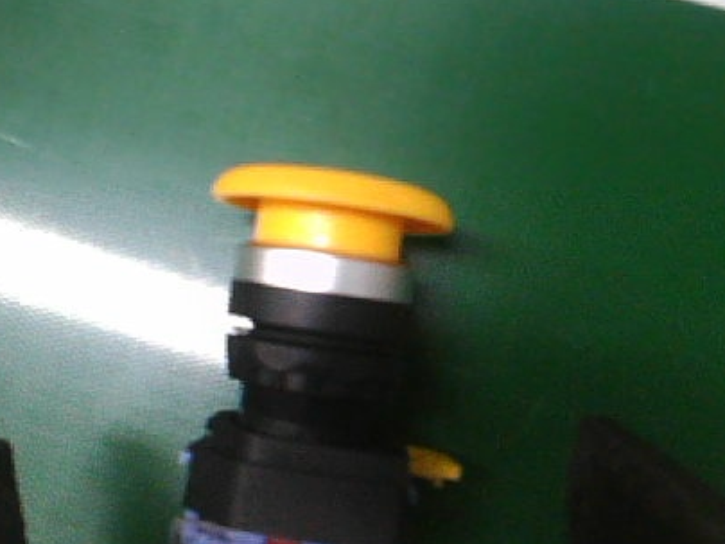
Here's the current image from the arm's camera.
Which sits in front relative to the camera, the yellow-orange cap at pixel 332,207 or the spot at 397,442?
The yellow-orange cap at pixel 332,207.
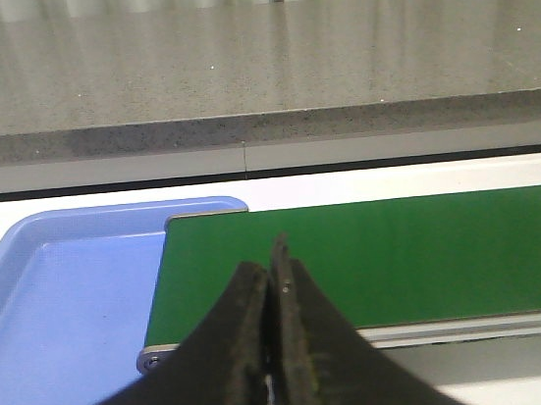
Which sits in front relative to the camera, the blue tray at pixel 61,301 or the spot at 177,371?
The spot at 177,371.
